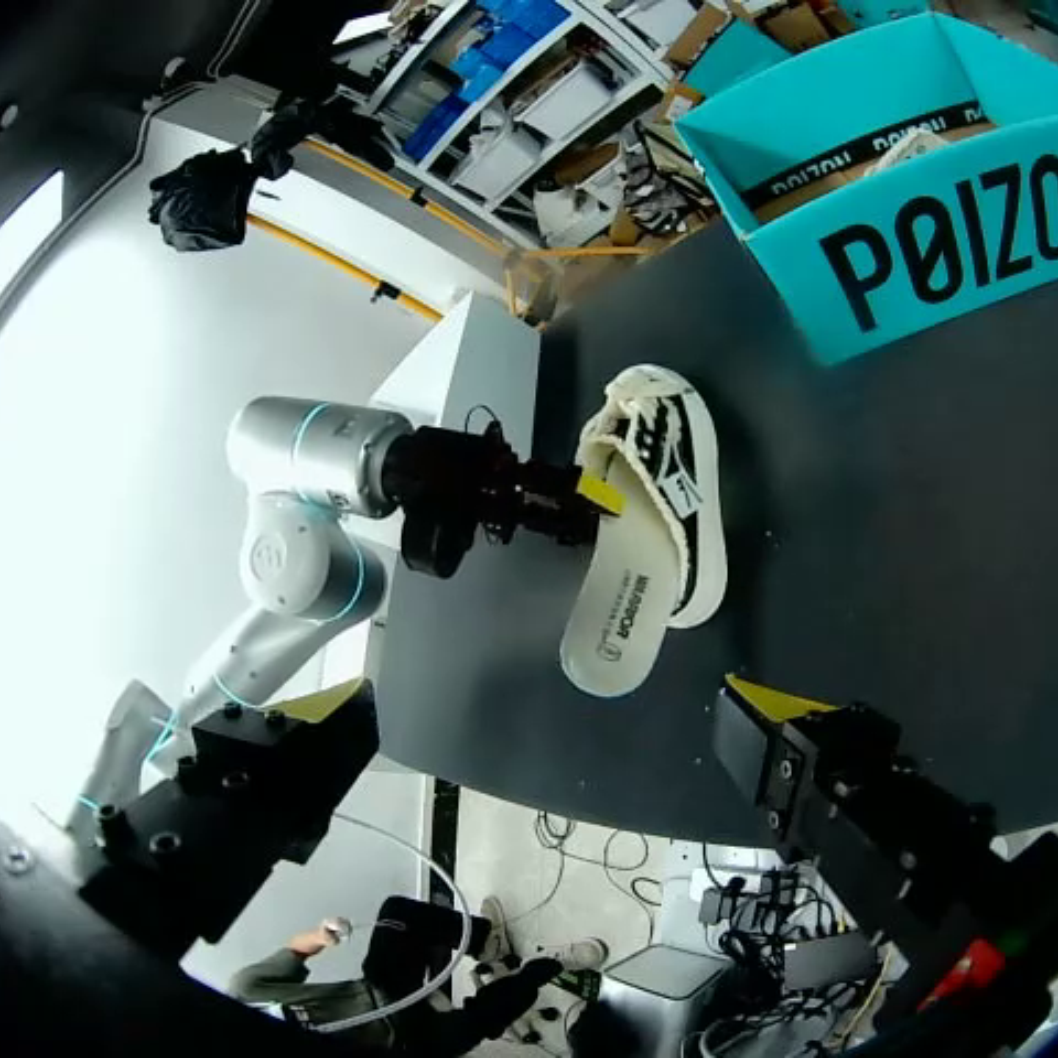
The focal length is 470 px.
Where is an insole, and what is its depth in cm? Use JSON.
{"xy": [613, 638], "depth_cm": 30.4}
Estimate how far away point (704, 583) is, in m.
0.329
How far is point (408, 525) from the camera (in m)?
0.335
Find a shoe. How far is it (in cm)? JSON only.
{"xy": [657, 424], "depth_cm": 36.8}
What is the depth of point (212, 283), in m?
1.365
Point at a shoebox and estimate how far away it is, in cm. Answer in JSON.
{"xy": [871, 258], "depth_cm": 22.0}
